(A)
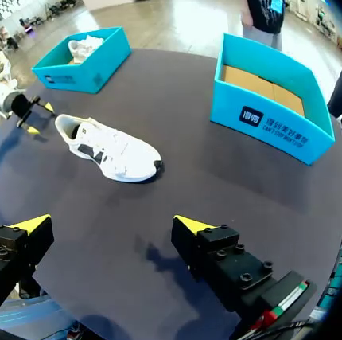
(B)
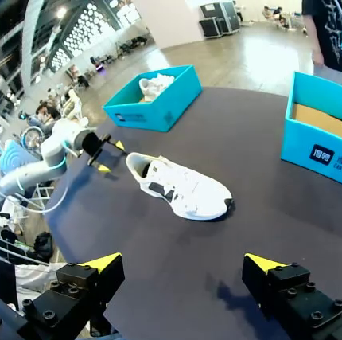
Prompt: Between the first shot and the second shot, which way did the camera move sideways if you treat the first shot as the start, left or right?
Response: Left.

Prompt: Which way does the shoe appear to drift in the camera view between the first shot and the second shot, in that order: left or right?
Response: Right.

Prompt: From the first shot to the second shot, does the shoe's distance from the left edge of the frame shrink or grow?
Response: Grow.

